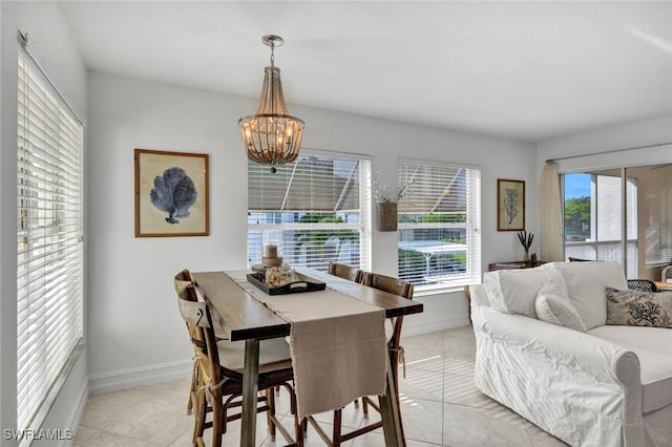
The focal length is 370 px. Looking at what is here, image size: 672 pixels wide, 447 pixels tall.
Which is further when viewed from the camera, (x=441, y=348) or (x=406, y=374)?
(x=441, y=348)

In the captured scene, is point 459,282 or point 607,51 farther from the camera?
point 459,282

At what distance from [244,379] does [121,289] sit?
6.24 feet

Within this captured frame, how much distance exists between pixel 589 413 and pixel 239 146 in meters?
3.12

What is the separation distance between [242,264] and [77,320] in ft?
4.11

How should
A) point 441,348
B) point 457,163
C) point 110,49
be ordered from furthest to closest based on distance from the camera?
point 457,163
point 441,348
point 110,49

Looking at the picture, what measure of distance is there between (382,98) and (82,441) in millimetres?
3348

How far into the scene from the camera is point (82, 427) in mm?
2336

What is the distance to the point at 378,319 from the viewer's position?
157cm

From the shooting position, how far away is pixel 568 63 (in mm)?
2652

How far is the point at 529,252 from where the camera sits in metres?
5.29

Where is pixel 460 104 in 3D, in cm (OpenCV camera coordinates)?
(121, -115, 358)

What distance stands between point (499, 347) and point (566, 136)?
3654 mm

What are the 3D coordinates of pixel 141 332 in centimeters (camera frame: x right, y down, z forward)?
(-155, 87, 295)

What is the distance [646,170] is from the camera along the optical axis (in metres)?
4.27

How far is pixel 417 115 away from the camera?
13.0 ft

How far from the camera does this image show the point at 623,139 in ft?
14.4

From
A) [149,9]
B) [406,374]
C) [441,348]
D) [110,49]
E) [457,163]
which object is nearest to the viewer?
[149,9]

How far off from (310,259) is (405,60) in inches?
80.7

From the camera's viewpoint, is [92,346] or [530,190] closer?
[92,346]

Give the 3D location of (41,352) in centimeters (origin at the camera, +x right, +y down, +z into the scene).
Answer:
(-138, 60, 173)

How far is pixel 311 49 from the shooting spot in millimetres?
2439

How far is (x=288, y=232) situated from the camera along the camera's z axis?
3666 millimetres
